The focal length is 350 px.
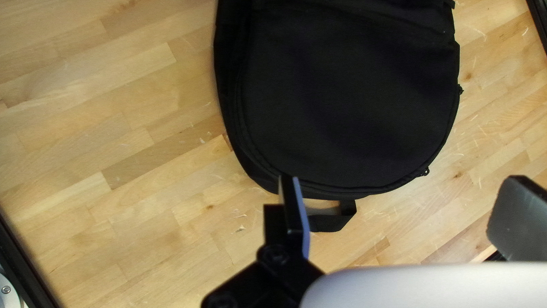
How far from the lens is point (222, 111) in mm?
476

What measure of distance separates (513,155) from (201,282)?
0.603 meters

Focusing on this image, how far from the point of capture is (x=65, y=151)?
42.0 centimetres

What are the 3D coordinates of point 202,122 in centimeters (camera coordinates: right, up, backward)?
(-9.7, 4.2, -47.8)

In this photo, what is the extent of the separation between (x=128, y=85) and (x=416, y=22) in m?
0.377

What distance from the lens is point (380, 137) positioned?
17.46 inches

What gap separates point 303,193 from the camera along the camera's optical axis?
46.1 centimetres

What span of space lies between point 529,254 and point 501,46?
67.1cm

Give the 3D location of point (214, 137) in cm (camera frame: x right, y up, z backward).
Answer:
(-8.2, 2.2, -48.3)

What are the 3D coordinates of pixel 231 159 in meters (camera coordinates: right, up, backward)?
(-0.059, -0.008, -0.490)

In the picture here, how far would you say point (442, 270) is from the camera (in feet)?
0.268

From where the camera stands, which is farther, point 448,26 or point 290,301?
point 448,26

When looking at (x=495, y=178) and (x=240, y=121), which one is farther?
(x=495, y=178)

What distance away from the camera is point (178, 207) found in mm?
464

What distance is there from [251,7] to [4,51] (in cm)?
29.4

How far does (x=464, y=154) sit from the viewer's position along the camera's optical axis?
0.639 m

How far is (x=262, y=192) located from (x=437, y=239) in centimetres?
32.5

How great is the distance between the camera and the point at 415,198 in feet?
1.969

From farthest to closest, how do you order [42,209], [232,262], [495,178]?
[495,178] → [232,262] → [42,209]

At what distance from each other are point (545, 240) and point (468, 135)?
1.888 ft

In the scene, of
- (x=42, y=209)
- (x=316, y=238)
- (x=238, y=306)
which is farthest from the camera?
(x=316, y=238)

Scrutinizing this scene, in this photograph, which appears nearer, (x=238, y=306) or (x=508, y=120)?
(x=238, y=306)

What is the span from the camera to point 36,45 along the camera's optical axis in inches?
16.22
